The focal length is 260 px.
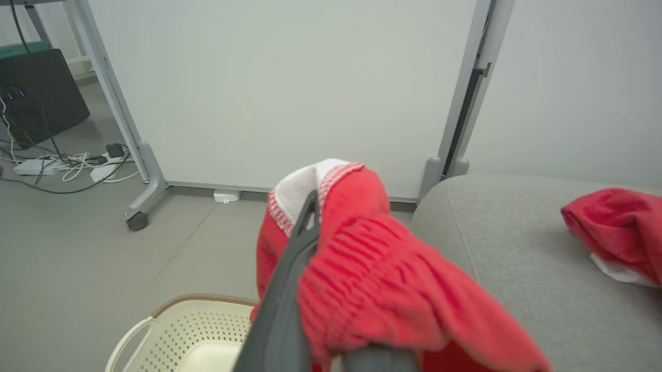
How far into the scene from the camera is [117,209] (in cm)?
89.8

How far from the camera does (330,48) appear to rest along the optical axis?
600 millimetres

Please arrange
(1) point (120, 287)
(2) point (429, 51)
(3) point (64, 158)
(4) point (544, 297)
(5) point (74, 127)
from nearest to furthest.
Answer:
(4) point (544, 297) < (2) point (429, 51) < (1) point (120, 287) < (3) point (64, 158) < (5) point (74, 127)

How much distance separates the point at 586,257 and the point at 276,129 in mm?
696

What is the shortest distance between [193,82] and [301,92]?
0.305 meters

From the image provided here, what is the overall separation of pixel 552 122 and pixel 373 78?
477 millimetres

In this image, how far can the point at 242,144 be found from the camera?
0.787 meters

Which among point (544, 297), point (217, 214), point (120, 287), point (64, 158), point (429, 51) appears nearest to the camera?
point (544, 297)

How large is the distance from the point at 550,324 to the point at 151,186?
3.489 feet

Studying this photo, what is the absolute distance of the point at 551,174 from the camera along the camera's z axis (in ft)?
2.313

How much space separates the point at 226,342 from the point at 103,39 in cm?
84.0

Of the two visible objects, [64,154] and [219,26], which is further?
[64,154]

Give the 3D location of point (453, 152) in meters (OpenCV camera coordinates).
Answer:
(0.365, -0.096, 0.728)

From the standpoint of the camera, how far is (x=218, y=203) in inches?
36.42

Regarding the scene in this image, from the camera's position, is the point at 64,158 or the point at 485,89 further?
the point at 64,158

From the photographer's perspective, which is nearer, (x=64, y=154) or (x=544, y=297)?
(x=544, y=297)

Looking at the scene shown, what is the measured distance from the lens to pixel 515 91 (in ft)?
1.952

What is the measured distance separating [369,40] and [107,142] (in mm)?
1582

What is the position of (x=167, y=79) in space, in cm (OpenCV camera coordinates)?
(-45.1, -29.6, 69.3)

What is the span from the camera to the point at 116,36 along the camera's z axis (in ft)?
2.100

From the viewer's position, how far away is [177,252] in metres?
0.737

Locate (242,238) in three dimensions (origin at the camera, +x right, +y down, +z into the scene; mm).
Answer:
(-269, 169, 785)

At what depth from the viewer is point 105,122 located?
1640 millimetres
